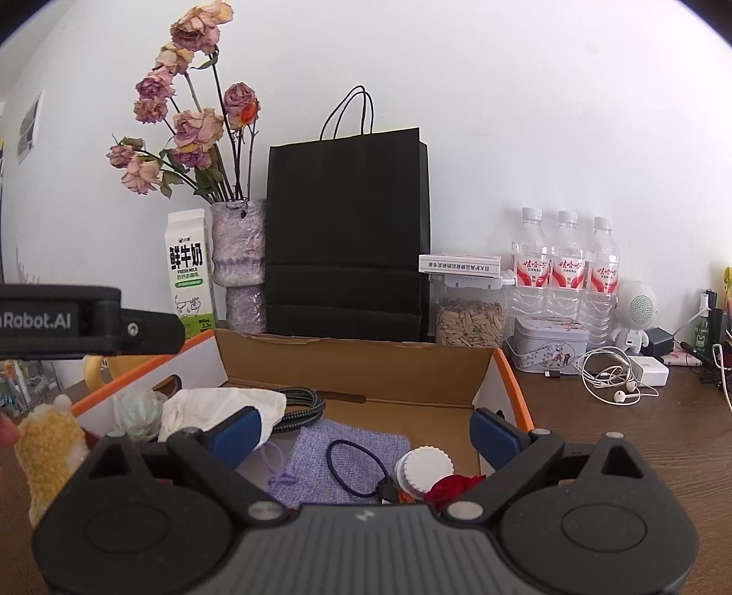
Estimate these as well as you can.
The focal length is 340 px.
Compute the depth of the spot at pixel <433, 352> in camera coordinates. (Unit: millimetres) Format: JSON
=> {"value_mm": 335}
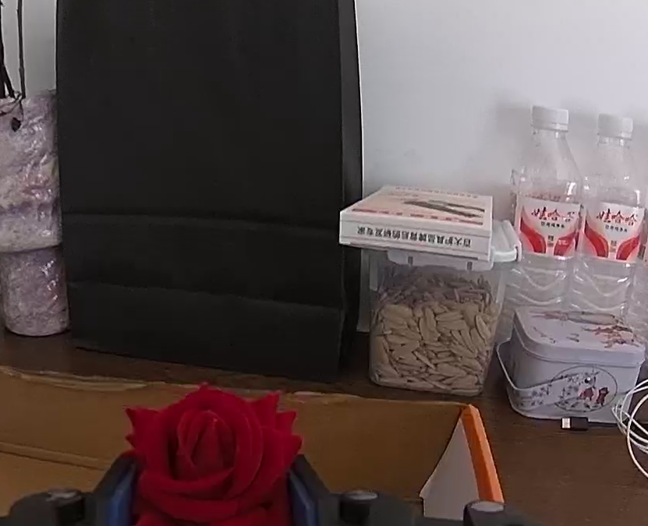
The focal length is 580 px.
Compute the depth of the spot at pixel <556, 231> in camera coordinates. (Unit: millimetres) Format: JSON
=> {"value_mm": 464}
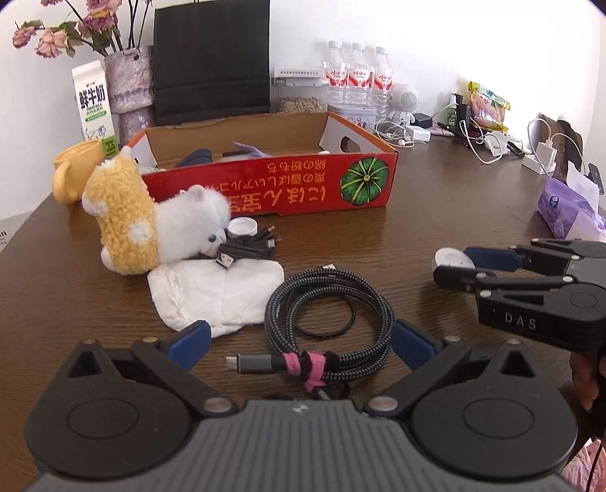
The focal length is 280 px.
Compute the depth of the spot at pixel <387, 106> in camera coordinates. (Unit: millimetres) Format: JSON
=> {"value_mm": 663}
